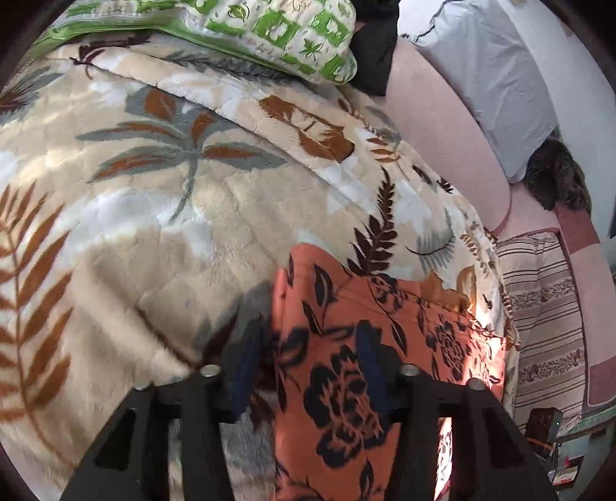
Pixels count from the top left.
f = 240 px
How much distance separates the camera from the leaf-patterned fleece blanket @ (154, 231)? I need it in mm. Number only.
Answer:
113
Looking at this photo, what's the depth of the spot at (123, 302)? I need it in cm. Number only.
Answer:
8.9
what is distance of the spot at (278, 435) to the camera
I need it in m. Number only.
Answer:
0.092
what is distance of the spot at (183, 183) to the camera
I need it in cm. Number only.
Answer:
13.3
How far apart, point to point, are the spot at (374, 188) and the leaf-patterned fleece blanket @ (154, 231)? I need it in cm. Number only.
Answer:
23.6
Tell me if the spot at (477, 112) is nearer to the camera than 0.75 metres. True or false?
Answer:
true
